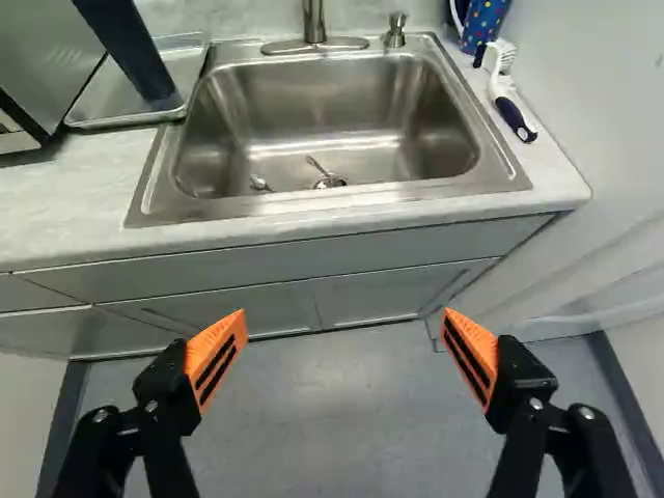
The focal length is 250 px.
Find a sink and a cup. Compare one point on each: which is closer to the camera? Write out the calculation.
Sink: pixel (394, 109), depth ≈ 67.8 cm
Cup: pixel (130, 53), depth ≈ 42.1 cm
Compare the depths: 42.1 < 67.8
Answer: cup
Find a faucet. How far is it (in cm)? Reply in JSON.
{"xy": [313, 23], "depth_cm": 55.4}
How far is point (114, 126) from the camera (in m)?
0.459
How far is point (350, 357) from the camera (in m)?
1.082
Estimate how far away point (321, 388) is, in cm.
102.8
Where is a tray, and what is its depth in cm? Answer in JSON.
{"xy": [112, 99], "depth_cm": 49.5}
